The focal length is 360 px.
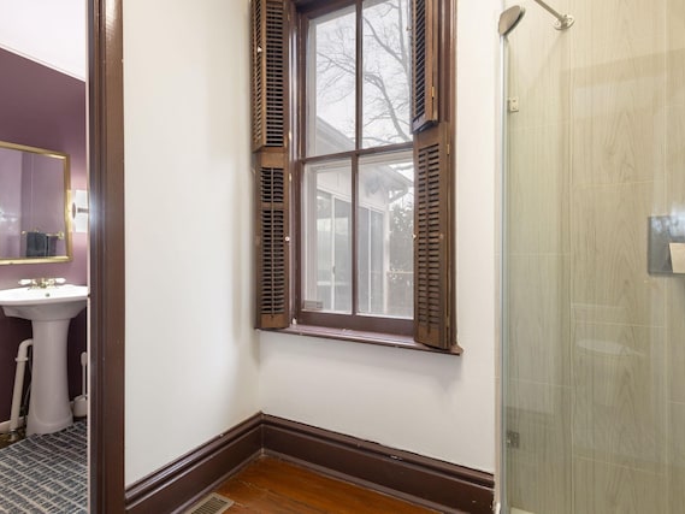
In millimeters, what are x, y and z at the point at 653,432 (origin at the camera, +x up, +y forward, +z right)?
(-579, 1163, 1024)

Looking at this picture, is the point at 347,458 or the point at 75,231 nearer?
the point at 347,458

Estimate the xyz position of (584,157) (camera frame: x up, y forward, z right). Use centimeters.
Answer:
(35, 123, 84)

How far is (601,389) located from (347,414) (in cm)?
104

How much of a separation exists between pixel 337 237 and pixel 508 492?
1.30m

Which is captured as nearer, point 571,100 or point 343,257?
point 571,100

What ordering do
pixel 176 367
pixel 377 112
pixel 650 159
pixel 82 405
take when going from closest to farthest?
1. pixel 650 159
2. pixel 176 367
3. pixel 377 112
4. pixel 82 405

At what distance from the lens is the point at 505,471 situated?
1340mm

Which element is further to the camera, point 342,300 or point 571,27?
point 342,300

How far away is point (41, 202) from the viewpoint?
7.83 ft

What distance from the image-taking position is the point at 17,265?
2286 millimetres

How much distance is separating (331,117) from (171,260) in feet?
3.57

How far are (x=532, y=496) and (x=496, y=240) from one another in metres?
0.98

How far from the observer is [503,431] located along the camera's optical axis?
4.43 feet

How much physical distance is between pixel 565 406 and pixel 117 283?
5.48 feet

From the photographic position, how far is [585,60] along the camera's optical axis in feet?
3.99

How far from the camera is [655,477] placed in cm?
116

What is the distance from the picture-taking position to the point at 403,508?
4.82 feet

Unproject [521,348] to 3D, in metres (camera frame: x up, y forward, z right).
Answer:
(-0.35, 1.35, 0.68)

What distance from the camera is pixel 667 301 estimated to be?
114cm

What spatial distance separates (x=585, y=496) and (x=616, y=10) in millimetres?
1668

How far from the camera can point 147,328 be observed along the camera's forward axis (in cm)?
137

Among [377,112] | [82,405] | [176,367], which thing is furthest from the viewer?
[82,405]
